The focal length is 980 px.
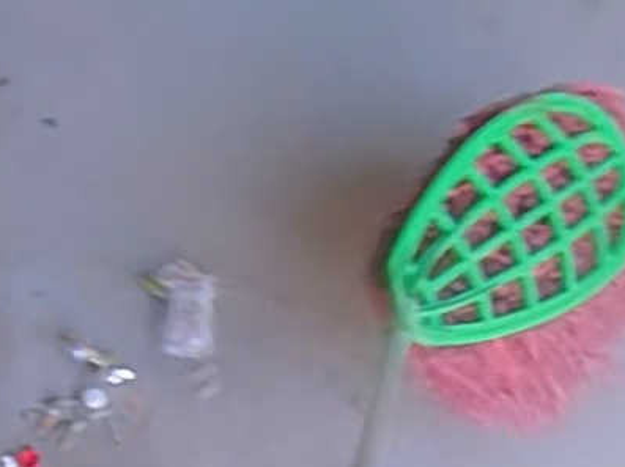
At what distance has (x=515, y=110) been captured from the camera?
4.677 ft

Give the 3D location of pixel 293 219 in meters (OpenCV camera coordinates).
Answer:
(-0.040, -0.029, 2.055)

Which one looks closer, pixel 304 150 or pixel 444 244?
pixel 444 244

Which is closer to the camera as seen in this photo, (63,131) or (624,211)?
(624,211)

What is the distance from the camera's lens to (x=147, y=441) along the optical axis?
154.3 cm

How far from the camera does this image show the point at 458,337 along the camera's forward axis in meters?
1.309

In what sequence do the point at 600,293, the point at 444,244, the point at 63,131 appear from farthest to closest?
the point at 63,131 > the point at 600,293 > the point at 444,244

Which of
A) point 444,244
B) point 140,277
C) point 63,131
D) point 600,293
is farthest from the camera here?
point 63,131

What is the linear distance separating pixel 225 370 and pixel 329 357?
0.572ft

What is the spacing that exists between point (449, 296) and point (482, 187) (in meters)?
0.172

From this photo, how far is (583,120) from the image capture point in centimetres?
150.1

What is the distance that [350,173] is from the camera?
6.955 ft

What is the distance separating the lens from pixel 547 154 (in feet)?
4.795

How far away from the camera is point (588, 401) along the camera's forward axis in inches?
65.27

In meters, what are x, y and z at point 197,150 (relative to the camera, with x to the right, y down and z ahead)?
(-0.252, -0.183, 2.142)

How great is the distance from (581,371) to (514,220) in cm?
24.7

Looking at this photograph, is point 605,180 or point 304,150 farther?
point 304,150

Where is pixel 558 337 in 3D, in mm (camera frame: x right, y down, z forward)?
(347, 148, 1424)

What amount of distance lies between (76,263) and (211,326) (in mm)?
310

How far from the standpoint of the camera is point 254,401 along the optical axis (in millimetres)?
1593

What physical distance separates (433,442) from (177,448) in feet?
1.335

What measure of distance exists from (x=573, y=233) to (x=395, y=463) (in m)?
0.442

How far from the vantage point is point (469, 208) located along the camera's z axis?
1.371 metres
